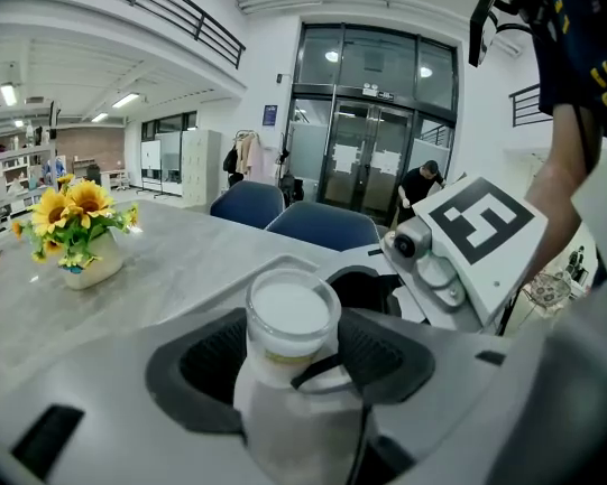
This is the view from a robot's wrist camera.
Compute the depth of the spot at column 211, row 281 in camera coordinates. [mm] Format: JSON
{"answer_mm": 264}
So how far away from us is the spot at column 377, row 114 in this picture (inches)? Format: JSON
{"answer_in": 107.1}
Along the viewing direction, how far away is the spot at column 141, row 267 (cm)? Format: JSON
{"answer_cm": 24.5}
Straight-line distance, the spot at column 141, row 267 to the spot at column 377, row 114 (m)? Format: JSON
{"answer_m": 4.014}
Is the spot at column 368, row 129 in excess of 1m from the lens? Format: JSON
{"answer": true}
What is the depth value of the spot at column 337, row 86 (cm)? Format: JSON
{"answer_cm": 259.3}
